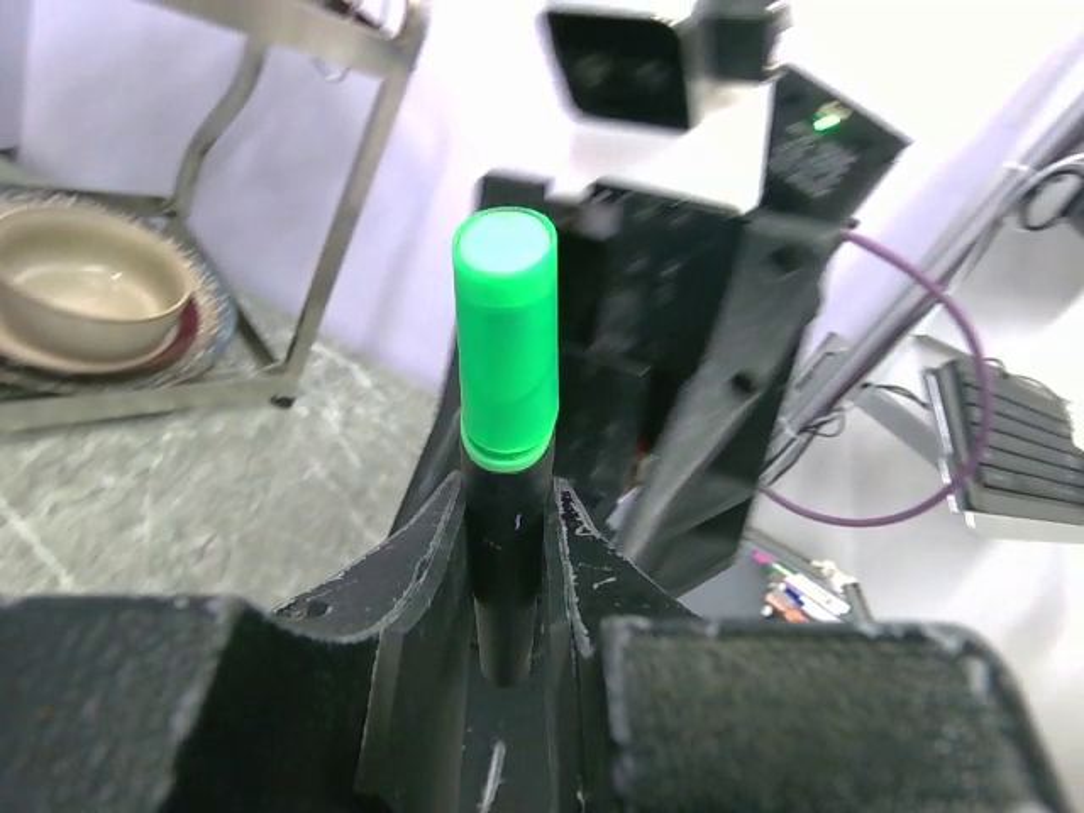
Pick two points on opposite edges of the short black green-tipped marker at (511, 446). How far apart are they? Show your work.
Actual size ≈ 1.5 cm
Edges: (462, 447), (550, 446)
Size in the image = √((550 - 462)² + (447 - 446)²) = 88 px
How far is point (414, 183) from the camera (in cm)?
76.9
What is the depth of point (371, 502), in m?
0.641
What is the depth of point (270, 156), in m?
0.775
